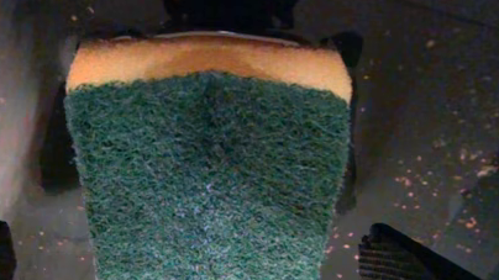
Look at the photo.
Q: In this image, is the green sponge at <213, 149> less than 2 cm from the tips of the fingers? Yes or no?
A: No.
